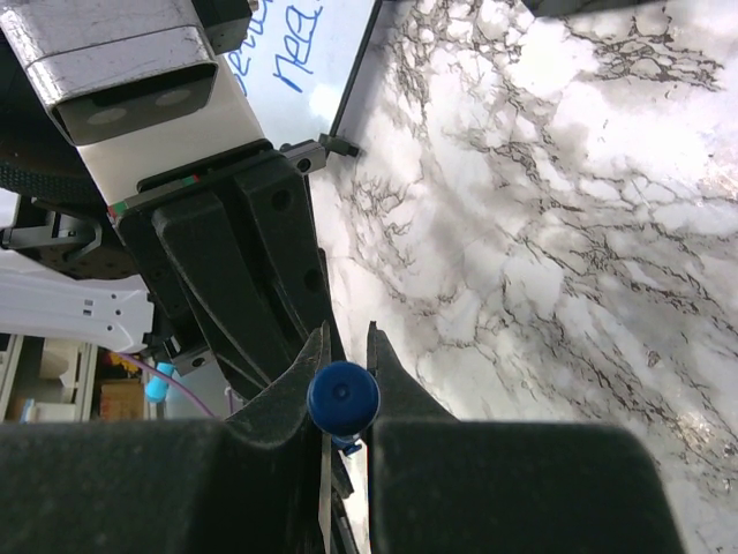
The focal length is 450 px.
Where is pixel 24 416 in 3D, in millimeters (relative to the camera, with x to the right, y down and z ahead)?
(-1594, 626, 2053)

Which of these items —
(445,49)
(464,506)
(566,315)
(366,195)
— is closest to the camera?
(464,506)

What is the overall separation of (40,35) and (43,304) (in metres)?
0.417

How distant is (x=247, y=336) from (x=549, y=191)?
184 mm

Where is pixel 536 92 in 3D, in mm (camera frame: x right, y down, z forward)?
(98, -111, 268)

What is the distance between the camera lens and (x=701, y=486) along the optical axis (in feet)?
0.577

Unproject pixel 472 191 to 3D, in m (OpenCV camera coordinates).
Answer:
(0.067, -0.059, 0.303)

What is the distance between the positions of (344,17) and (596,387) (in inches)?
14.47

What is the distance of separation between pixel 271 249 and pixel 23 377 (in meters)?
2.758

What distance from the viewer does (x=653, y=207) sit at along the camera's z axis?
20.4 centimetres

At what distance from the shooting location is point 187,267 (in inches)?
5.71

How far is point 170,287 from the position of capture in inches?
6.47

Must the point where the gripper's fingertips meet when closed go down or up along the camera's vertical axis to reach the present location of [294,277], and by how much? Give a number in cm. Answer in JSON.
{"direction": "up", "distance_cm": 2.0}

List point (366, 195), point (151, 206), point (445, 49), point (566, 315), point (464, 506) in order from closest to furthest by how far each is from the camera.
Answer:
point (464, 506)
point (151, 206)
point (566, 315)
point (445, 49)
point (366, 195)

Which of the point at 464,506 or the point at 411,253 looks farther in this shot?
the point at 411,253

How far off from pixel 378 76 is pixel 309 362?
384 mm

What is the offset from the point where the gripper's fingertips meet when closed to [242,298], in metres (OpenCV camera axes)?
(-0.039, -0.013, 0.008)

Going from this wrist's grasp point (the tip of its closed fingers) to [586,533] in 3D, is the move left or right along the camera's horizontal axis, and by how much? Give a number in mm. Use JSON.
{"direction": "right", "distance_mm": 20}

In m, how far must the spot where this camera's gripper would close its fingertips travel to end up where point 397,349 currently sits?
0.206

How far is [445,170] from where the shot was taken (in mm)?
329

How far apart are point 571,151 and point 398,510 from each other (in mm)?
253

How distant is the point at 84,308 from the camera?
451 mm

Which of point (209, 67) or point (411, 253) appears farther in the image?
point (411, 253)

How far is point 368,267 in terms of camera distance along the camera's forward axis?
1.310 feet

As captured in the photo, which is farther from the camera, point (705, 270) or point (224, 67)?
point (705, 270)

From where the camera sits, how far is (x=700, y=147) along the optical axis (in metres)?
0.191

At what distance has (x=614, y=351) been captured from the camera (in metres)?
0.211
